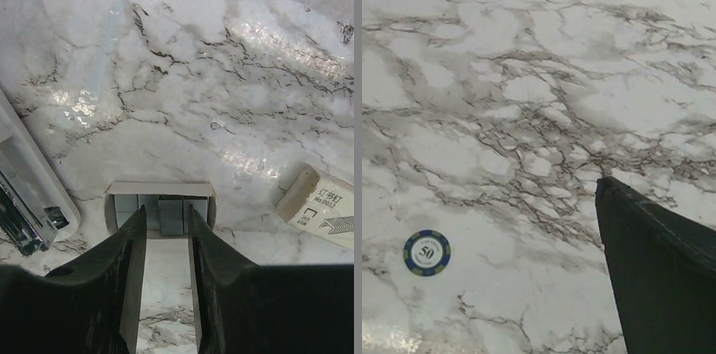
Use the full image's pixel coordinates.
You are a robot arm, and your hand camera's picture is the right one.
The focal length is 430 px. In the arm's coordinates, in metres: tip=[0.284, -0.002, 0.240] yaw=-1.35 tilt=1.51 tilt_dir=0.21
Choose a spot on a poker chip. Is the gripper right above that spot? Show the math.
Poker chip: pixel (425, 251)
Spot straight below the gripper: (454, 330)
Error right in the picture ≈ -0.027 m
Error up in the picture ≈ 0.061 m
Picture right, in the arm's axes = (cos(yaw), sin(yaw)) = (cos(-1.35), sin(-1.35)) = (0.219, -0.976)
Picture up, in the arm's axes = (-sin(yaw), cos(yaw)) = (0.976, 0.219)
Move = error right × picture right + error up × picture up = -0.027 × (0.219, -0.976) + 0.061 × (0.976, 0.219) = (0.054, 0.040) m
Goal = tip + move = (0.284, -0.002) + (0.054, 0.040) = (0.338, 0.038) m
Length of the move = √(0.054² + 0.040²) = 0.067 m
Lined up (within 0.02 m)? 0.067 ≥ 0.02, so no
